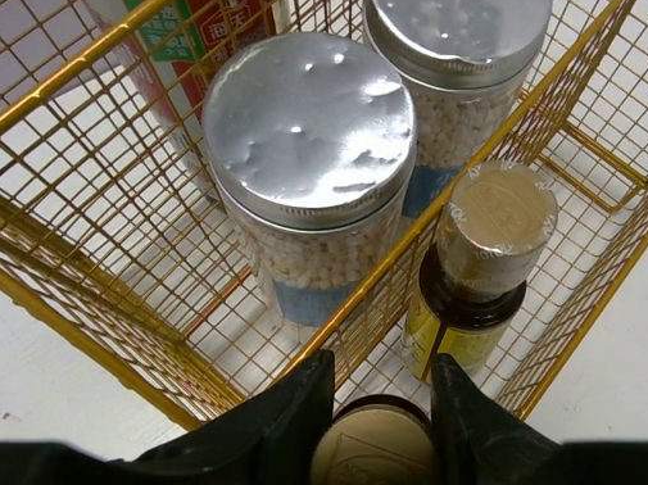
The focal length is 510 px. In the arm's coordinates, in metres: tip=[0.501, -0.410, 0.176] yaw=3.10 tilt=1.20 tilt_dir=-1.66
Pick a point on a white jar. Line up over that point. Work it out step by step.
White jar: at (311, 134)
Spot straight below the gripper: (364, 413)
Offset right in the image ≈ -0.021 m
Offset up in the image ≈ 0.053 m
Image right, in the arm's axes = (cos(yaw), sin(yaw)) = (cos(3.10), sin(3.10)) = (-0.999, 0.042)
Image up, in the arm's axes = (-sin(yaw), cos(yaw)) = (-0.042, -0.999)
Move = offset right × image right + offset up × image up = -0.021 × (-0.999, 0.042) + 0.053 × (-0.042, -0.999) = (0.019, -0.054) m
New position = tip + move = (0.501, -0.410) + (0.019, -0.054) = (0.520, -0.464) m
Length of the move = √(0.019² + (-0.054)²) = 0.057 m
Lined up already (within 0.02 m)? 0.057 ≥ 0.02, so no
